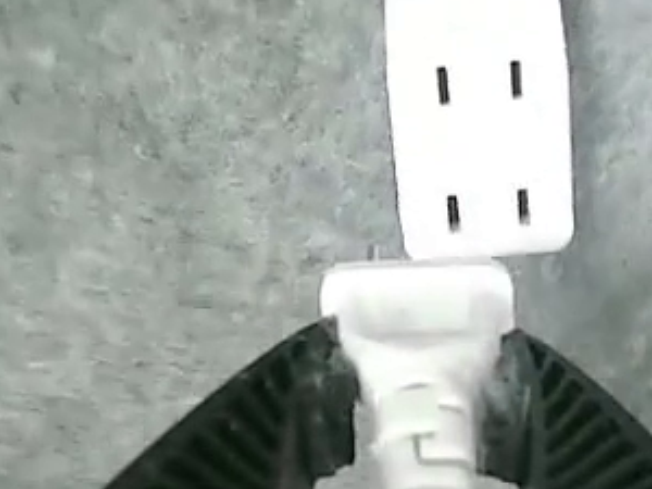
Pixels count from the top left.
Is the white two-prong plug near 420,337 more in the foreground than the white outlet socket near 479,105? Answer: yes
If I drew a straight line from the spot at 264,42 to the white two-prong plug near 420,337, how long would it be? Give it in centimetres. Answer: 7.3 cm
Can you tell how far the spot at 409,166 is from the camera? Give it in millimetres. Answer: 163 mm
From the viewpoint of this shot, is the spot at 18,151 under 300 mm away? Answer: yes
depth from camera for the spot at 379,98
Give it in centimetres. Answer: 17.8 cm
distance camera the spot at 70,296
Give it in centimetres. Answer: 19.7 cm
